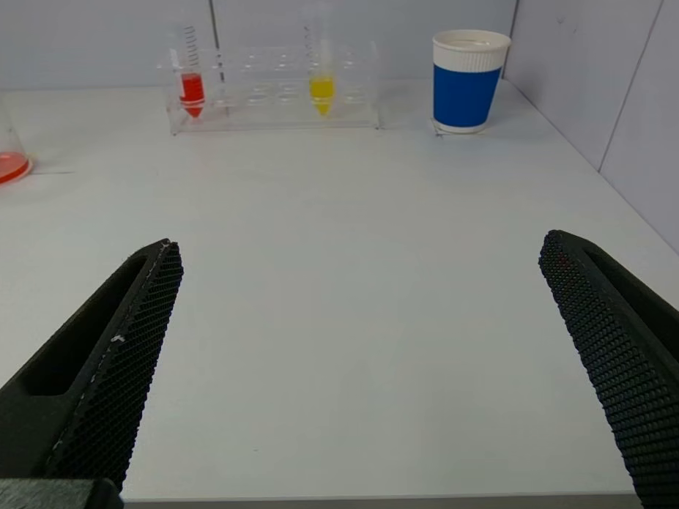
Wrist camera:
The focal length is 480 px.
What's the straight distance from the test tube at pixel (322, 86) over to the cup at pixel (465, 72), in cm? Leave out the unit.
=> 14.9
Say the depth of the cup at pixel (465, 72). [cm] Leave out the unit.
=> 47.0
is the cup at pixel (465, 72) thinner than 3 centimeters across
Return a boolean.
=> False
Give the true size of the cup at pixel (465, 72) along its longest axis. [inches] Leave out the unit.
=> 4.3
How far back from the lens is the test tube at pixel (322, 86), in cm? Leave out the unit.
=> 51.7
